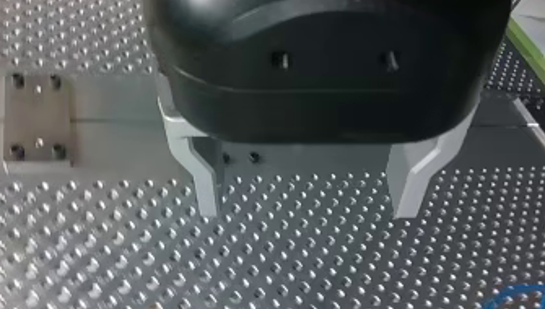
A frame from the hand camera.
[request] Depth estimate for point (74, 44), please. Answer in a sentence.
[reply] The z-distance from the camera to point (74, 44) is 494 mm.
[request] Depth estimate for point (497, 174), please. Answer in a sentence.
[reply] The z-distance from the camera to point (497, 174) is 573 mm.
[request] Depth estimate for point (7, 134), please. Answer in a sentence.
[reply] The z-distance from the camera to point (7, 134) is 397 mm.
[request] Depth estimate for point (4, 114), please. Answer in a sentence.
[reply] The z-distance from the camera to point (4, 114) is 409 mm.
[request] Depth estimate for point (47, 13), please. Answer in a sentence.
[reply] The z-distance from the camera to point (47, 13) is 510 mm.
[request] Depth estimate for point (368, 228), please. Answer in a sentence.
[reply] The z-distance from the camera to point (368, 228) is 459 mm.
